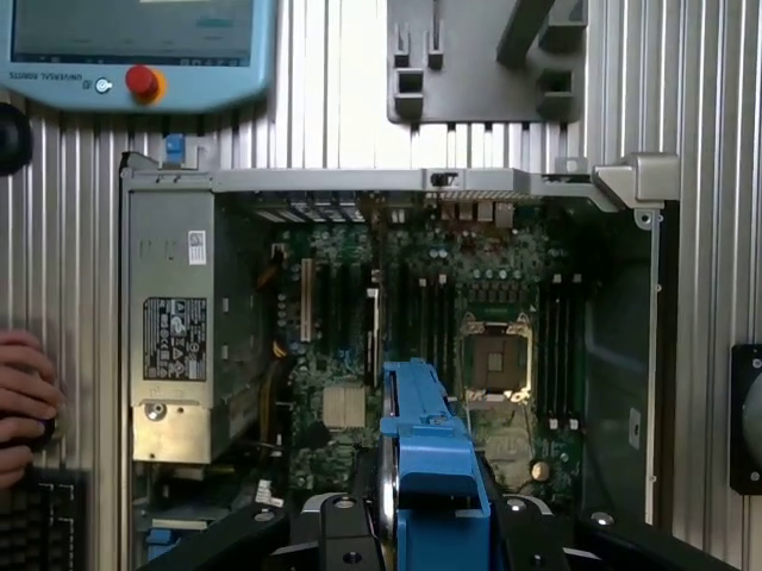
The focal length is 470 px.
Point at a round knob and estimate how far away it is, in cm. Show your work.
Pixel: (141, 80)
Opposite edges: (142, 66), (142, 99)
Size in pixels = 99 - 66 = 33 px
Physical size ~ 3.2 cm
Depth = focal length * physical size / size in pixels = 470 * 3.2 / 33 = 45.6 cm
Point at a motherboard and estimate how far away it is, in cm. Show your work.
Pixel: (469, 288)
Opposite edges: (274, 352), (583, 356)
Size in pixels = sqrt((583 - 274)**2 + (356 - 352)**2) = 309 px
Physical size ~ 31.7 cm
Depth = focal length * physical size / size in pixels = 470 * 31.7 / 309 = 48.2 cm
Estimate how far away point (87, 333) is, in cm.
54.1
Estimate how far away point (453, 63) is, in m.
0.50
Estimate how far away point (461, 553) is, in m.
0.10
